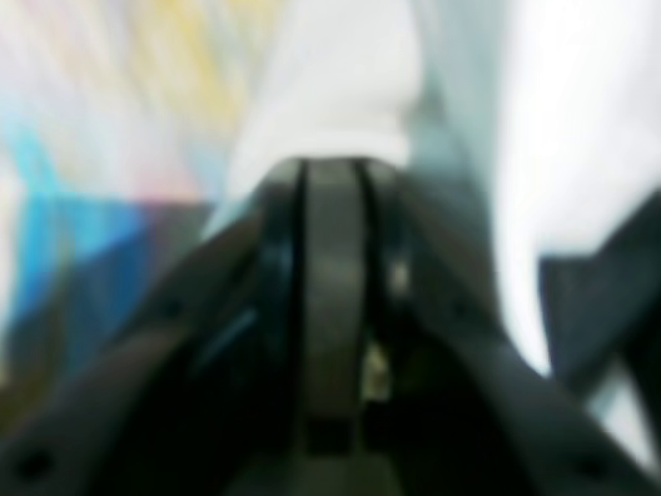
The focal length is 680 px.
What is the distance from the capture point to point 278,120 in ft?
0.346

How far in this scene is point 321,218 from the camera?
0.100 m

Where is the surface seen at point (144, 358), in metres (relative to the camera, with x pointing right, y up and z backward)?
(-0.021, -0.012, -0.075)

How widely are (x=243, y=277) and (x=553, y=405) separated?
41 millimetres

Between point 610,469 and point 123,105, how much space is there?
8.2 centimetres

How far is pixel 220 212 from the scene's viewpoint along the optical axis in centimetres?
10.7

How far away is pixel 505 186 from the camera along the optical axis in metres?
0.109

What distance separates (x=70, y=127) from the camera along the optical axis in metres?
0.102

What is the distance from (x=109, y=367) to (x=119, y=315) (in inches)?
1.28

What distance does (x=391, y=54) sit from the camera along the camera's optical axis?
0.356ft

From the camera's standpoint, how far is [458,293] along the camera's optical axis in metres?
0.089

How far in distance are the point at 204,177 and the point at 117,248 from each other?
1.7 cm

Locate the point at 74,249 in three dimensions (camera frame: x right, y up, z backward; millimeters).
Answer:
(-39, 0, -103)

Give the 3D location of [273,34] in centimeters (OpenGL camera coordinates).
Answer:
(-0.9, 3.3, -10.7)

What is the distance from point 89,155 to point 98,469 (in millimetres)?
56

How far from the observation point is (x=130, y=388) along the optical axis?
7.1 centimetres

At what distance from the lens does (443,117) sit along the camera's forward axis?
110 millimetres

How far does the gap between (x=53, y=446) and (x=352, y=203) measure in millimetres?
54
